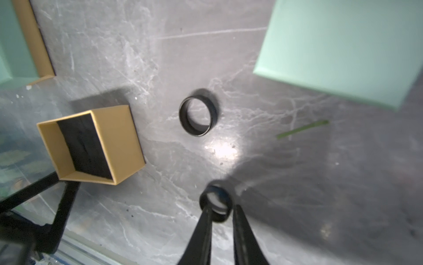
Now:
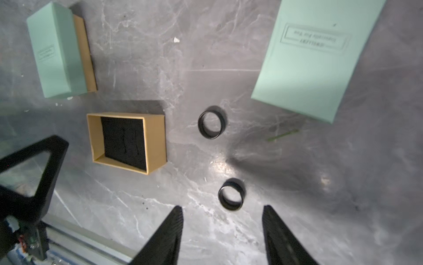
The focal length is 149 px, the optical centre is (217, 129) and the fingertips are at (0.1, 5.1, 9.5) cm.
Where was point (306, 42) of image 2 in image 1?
out of view
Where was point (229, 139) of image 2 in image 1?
[224, 135]
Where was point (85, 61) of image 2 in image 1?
[30, 37]
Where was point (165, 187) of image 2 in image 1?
[149, 194]
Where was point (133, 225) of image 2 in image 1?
[120, 232]
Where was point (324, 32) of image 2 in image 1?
out of view
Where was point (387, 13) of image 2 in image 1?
out of view
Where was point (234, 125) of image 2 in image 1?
[230, 115]
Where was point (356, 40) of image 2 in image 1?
out of view
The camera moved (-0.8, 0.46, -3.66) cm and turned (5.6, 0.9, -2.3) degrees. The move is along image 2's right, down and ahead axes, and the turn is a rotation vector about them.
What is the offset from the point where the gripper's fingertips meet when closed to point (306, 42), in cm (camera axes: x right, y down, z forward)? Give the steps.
In image 1: out of view, so can't triangulate
Depth by eye ≈ 8.8 cm
Right of the camera ≈ 5.2 cm
Down from the camera ≈ -4.8 cm
Offset = (right, down, depth) - fingertips = (5.2, -4.8, 8.8) - (0.1, 5.1, 9.5) = (5.1, -9.9, -0.7) cm
Between the fingers? no
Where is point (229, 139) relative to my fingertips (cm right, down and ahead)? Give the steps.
In image 1: (224, 135)
Lens distortion: small
With the camera's turn undone = (224, 135) rotated by (-5.6, -0.9, 2.3) degrees = (221, 150)
Disparity in y = 150 - 139 = 11 px
Pixels from centre = 150 - 129 = 21 px
Depth = (focal length × move down - pixels from centre × move ahead) / disparity = (149 × 0.46 - 21 × (-3.66)) / 11 = (68.54 - (-76.86)) / 11 = 145.4 / 11 = 13.2 cm
Right of the camera = (x - centre x) × depth / focal length = (229 - 217) × 13.2 / 149 = 1.1 cm
Down from the camera = (y - centre y) × depth / focal length = (139 - 129) × 13.2 / 149 = 0.9 cm
Offset = (right, down, depth) - fingertips = (1.1, 0.9, 13.2) - (0.1, 5.1, 9.5) = (1.0, -4.2, 3.7) cm
Between the fingers? no
